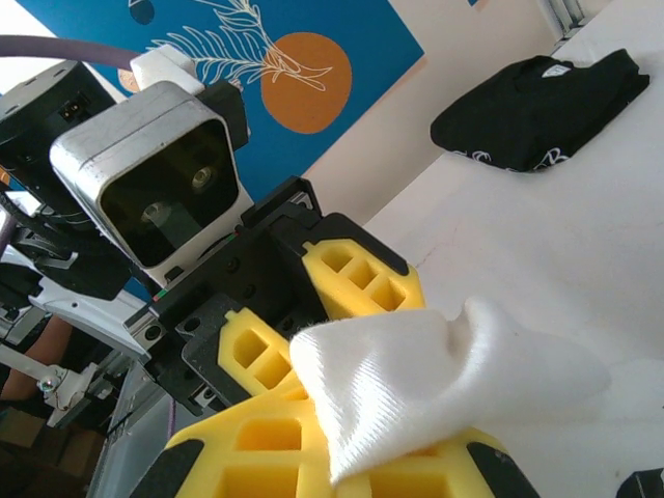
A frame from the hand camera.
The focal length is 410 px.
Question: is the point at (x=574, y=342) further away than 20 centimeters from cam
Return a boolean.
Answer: true

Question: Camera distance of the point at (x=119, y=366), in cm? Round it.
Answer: 125 centimeters

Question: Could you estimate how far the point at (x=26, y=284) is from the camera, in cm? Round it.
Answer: 42 centimeters

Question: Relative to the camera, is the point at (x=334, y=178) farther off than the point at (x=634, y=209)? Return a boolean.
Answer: true

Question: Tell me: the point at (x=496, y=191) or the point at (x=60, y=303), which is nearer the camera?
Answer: the point at (x=60, y=303)

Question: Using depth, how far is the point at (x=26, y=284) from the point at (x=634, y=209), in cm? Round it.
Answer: 61 centimeters

